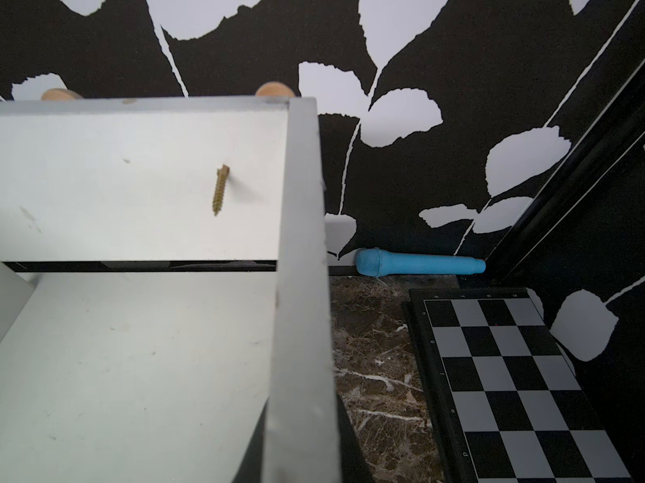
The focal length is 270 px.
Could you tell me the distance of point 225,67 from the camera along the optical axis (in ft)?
0.887

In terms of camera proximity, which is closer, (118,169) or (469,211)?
(118,169)

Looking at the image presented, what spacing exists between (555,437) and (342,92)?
0.431 metres

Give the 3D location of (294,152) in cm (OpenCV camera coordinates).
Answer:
(-1.0, -3.0, 9.7)

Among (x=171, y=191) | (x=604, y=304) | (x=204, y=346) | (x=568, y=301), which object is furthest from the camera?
(x=568, y=301)

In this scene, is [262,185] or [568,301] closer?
[262,185]

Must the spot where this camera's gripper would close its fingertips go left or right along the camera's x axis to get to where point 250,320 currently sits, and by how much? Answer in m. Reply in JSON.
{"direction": "left", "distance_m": 0.040}

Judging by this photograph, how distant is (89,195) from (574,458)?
49.4cm

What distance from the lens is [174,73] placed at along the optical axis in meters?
0.269

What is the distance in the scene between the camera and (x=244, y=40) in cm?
25.6

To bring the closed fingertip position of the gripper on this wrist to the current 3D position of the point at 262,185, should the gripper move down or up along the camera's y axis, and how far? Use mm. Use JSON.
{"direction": "up", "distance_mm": 78}

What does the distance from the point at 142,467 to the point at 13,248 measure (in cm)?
14.1

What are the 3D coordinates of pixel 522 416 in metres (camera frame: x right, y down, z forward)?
(0.233, 0.192, 0.333)

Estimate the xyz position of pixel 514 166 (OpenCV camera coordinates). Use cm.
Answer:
(25.3, -9.3, 38.4)

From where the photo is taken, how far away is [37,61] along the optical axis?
0.250m

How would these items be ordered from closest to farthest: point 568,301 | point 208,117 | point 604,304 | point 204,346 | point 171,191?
point 208,117 < point 171,191 < point 204,346 < point 604,304 < point 568,301

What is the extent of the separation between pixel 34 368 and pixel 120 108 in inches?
6.10

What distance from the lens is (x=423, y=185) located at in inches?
15.70

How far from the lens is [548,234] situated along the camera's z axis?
0.441 meters

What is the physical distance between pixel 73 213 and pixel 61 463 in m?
0.116

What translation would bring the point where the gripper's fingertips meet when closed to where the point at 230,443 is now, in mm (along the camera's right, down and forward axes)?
(-39, 41, 36)

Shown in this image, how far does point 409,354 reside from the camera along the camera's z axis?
41.0 cm

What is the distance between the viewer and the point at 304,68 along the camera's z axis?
10.94 inches

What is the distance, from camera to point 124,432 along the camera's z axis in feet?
0.422

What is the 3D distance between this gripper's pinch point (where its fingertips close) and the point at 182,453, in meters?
0.083

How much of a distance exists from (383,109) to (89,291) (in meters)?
0.322
